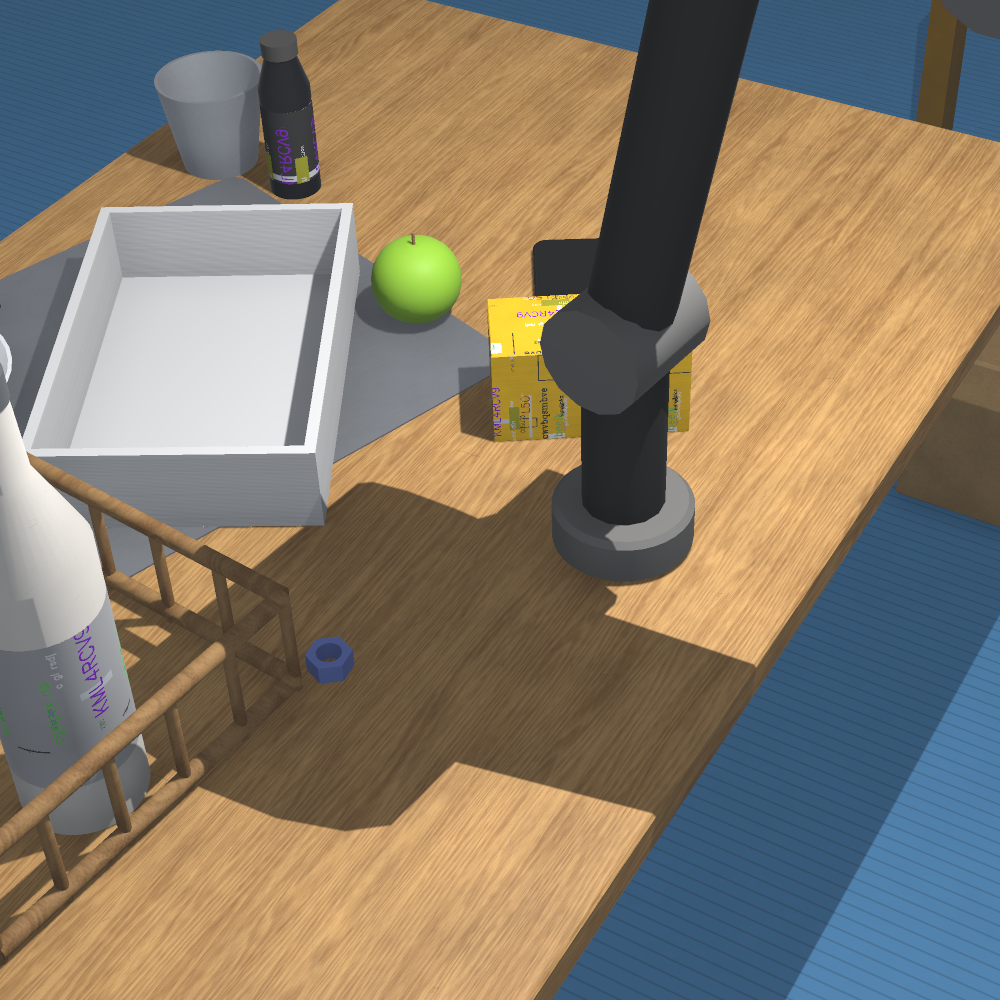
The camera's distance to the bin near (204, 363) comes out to 1.38 m.
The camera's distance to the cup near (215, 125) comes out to 1.54 m.
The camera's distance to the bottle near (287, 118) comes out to 1.51 m.
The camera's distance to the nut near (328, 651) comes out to 1.15 m.
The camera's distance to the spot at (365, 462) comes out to 1.29 m.
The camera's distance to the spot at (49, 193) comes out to 2.90 m.
